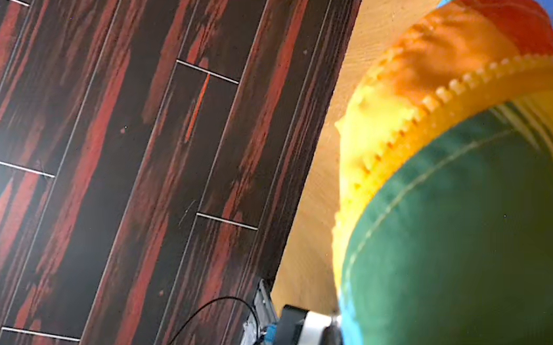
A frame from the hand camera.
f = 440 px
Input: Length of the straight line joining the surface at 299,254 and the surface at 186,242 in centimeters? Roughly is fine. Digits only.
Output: 23
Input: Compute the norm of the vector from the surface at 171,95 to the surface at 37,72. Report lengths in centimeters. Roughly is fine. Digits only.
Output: 20
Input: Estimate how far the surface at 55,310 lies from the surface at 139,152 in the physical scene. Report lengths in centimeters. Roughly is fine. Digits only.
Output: 26
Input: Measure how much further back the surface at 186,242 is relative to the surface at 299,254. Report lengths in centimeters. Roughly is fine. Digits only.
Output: 14
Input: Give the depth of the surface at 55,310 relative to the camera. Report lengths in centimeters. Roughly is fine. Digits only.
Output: 81
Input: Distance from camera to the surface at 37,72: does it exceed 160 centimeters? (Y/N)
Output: N.
